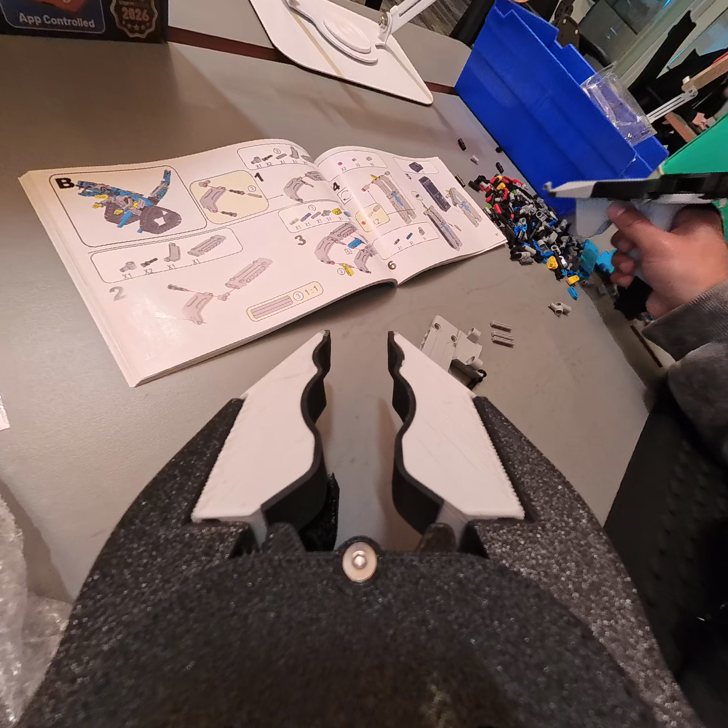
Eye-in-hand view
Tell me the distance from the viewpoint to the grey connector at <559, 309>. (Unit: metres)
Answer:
Around 0.326m.
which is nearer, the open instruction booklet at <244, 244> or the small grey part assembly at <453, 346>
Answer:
The open instruction booklet is closest.
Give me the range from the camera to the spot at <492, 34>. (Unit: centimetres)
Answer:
It's about 41.1cm away.
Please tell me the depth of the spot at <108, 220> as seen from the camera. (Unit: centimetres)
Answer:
I'd say 16.1cm.
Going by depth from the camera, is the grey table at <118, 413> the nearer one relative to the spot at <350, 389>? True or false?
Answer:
True
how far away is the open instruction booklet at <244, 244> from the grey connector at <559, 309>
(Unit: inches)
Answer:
Around 12.4in.
